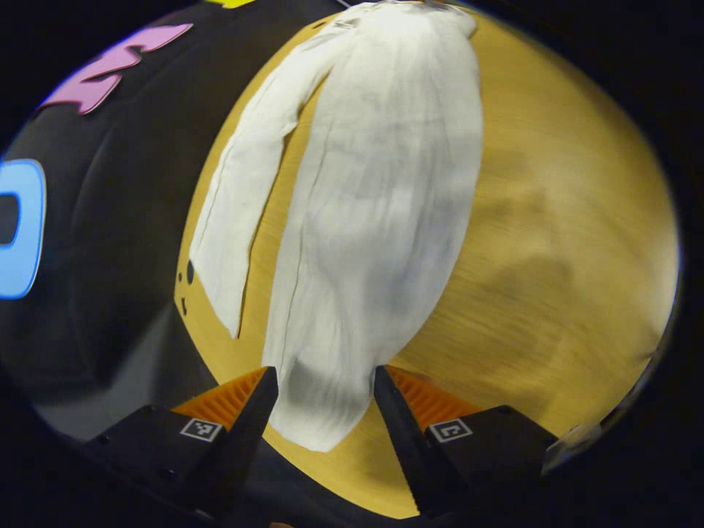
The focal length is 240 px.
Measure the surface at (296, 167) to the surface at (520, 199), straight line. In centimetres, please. 17.2 cm.
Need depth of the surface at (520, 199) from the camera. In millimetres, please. 89 mm.
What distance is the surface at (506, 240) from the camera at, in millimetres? 94 mm.
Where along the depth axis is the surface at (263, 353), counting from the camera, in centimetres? 18.8 cm.
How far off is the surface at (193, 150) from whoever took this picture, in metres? 0.361 m.
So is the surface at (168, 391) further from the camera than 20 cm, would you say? Yep.
